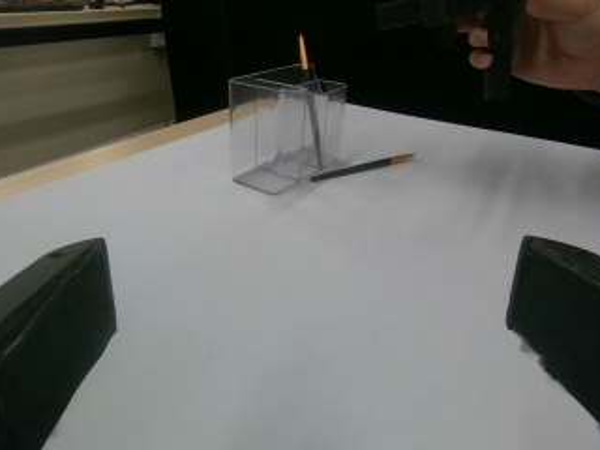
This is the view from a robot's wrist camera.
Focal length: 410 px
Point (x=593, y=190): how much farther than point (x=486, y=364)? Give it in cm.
roughly 21.0 centimeters
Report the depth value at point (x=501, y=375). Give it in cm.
roughly 22.7 centimeters
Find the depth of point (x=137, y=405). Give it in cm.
roughly 19.2 centimeters
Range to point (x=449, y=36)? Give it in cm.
roughly 40.5 centimeters
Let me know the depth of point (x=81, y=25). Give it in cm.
roughly 105.1 centimeters
